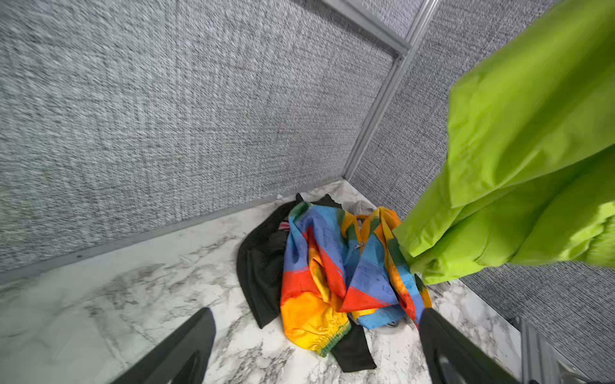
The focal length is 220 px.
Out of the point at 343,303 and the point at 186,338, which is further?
the point at 343,303

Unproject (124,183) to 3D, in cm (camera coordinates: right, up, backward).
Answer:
(-34.2, 2.2, -38.3)

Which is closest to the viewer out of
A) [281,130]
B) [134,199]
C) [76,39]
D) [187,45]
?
[76,39]

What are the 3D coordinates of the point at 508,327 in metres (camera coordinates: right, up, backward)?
(0.545, -0.346, -0.604)

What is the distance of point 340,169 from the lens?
919mm

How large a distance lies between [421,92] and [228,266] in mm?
744

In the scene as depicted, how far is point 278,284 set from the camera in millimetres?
400

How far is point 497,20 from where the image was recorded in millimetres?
560

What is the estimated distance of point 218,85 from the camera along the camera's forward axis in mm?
399

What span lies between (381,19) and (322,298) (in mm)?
657

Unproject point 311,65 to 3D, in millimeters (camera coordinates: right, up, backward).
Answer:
(-7, 291, -509)

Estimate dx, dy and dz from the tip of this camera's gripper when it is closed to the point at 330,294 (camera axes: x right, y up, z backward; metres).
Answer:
(0.031, -0.130, -0.328)

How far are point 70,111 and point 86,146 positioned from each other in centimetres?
5.0

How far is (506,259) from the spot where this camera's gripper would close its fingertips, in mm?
305

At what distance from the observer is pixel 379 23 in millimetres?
544

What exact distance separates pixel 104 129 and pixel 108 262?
0.20m

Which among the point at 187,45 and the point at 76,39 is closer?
the point at 76,39

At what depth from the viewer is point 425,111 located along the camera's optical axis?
2.322ft

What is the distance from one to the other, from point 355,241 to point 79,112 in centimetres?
49.1

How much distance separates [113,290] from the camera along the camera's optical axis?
13.22 inches

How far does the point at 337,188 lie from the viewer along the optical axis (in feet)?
2.66

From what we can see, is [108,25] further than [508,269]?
No

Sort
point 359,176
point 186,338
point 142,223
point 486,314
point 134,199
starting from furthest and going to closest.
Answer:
point 359,176
point 486,314
point 142,223
point 134,199
point 186,338

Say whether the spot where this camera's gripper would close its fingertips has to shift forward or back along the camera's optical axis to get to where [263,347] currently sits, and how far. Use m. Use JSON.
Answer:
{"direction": "forward", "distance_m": 0.259}

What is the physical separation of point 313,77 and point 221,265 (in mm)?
457

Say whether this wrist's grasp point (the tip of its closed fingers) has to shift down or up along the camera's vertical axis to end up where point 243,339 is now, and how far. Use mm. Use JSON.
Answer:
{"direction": "down", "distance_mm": 168}

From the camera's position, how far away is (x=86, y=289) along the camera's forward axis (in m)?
0.33
